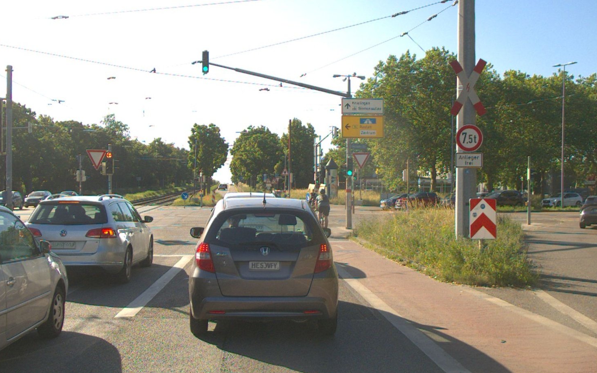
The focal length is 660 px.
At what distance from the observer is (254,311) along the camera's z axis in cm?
665

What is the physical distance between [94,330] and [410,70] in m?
74.4

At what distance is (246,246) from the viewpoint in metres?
8.37

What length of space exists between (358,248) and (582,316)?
10.8 metres

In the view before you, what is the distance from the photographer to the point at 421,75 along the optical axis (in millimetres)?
76046

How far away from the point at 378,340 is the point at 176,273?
21.8 ft

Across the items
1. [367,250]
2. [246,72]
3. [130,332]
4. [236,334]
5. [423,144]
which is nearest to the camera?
[236,334]

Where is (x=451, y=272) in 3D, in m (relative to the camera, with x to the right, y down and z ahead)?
(2.93, 1.57, 12.68)

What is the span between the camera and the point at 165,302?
944 cm

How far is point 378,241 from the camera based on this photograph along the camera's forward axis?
19.5 meters

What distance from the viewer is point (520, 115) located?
80984 millimetres

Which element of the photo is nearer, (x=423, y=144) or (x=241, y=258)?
(x=241, y=258)

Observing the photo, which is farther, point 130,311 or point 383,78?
point 383,78

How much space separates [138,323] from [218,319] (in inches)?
61.8

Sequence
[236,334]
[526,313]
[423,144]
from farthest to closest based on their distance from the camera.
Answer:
[423,144], [526,313], [236,334]

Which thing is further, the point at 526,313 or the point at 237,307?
the point at 526,313

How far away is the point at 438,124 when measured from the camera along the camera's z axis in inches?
2956

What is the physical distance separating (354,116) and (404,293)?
1991 centimetres

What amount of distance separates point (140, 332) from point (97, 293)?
3098 mm

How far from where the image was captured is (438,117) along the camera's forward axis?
74834 millimetres

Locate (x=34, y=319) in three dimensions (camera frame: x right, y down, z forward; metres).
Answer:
(-2.51, 1.21, 6.15)

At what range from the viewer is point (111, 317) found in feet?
27.2

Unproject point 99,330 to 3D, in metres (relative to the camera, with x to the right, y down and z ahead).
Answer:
(-2.28, 1.57, 7.43)
